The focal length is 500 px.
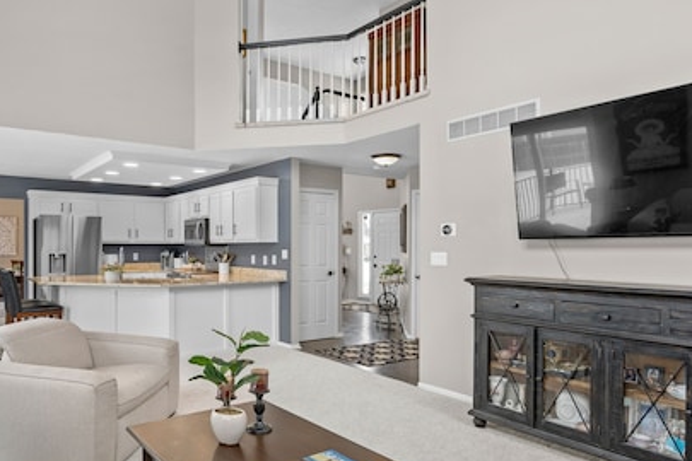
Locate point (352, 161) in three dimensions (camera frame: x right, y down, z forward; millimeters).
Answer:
(46, -929, 7067)

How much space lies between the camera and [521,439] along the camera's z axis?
3.48 meters

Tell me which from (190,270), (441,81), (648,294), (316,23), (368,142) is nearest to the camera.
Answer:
(648,294)

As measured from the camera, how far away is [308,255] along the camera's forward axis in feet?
23.2

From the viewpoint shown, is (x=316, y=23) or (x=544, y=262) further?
(x=316, y=23)

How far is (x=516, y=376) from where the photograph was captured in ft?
11.4

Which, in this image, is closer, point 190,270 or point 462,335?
point 462,335

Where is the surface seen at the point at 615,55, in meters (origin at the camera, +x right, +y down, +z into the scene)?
(1.68, -1.10, 3.61)

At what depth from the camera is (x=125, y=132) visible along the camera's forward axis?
526 centimetres

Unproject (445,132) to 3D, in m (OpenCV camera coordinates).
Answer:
(0.81, -0.83, 4.58)

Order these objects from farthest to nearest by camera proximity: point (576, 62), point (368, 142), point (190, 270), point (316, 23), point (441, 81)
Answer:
point (316, 23), point (190, 270), point (368, 142), point (441, 81), point (576, 62)

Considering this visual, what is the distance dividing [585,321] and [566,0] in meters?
2.23

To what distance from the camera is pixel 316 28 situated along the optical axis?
861 cm

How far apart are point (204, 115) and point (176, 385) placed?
3434mm

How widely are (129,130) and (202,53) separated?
1321mm

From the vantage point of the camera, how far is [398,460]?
3.00 metres

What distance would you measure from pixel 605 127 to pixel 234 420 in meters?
2.80

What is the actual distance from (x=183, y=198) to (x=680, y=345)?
24.0 ft

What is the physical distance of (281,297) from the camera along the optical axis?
6.61 meters

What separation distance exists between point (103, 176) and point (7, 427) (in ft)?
18.9

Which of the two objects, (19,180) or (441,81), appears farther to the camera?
(19,180)

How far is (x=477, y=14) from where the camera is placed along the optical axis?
14.5 feet

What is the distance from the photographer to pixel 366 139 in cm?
559
